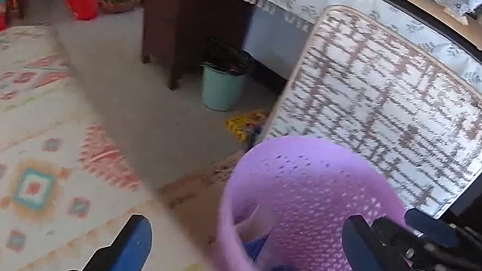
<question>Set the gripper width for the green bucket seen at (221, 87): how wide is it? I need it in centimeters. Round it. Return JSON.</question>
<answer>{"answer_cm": 20}</answer>
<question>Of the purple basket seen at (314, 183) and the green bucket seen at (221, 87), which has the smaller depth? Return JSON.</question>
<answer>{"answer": "purple basket"}</answer>
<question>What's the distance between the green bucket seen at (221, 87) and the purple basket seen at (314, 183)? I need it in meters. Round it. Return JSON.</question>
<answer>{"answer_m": 1.12}</answer>
